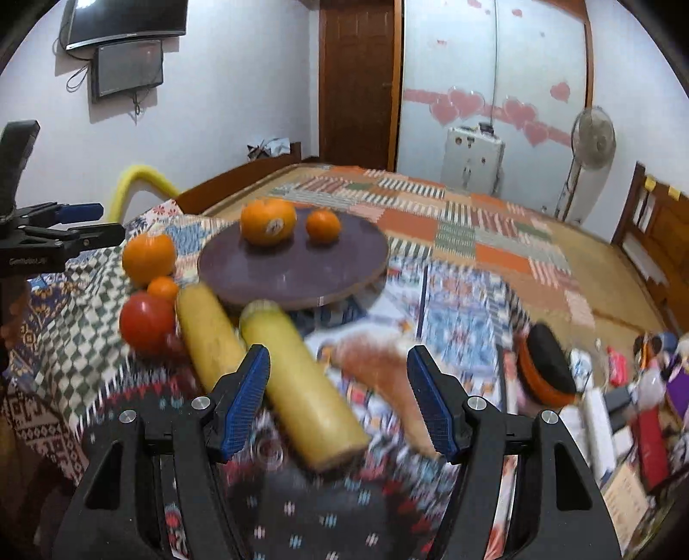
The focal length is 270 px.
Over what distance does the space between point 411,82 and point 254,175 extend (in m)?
1.46

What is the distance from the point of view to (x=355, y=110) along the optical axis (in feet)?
7.50

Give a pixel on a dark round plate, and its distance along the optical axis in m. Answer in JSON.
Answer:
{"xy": [259, 276], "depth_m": 0.249}

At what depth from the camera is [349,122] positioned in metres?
2.39

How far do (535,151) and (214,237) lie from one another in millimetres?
2177

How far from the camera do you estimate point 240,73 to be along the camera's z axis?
1383 millimetres

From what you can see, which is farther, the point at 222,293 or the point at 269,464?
the point at 222,293

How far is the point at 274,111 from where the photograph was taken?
1911mm

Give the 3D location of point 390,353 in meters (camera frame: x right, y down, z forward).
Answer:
(0.035, 0.043, 0.164)

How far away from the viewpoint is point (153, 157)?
1072mm

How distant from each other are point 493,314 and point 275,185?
105.5 cm

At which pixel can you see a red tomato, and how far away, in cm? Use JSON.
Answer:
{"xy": [147, 323], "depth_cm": 15.4}

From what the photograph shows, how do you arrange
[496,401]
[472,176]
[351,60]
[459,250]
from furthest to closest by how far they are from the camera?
[351,60], [472,176], [459,250], [496,401]

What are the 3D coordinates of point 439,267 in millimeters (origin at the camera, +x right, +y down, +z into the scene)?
(114, -20, 280)

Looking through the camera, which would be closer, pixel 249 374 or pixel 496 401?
pixel 249 374

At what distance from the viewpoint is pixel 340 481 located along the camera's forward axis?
11.8cm

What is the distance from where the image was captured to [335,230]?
291 mm

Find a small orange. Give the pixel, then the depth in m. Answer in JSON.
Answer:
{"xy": [323, 225], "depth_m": 0.285}

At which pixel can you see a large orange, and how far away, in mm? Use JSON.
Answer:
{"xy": [149, 259], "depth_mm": 226}

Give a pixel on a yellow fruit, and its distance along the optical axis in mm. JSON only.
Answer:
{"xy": [302, 388], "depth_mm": 132}

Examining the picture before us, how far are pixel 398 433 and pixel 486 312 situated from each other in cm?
14.6

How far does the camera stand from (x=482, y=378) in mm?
168
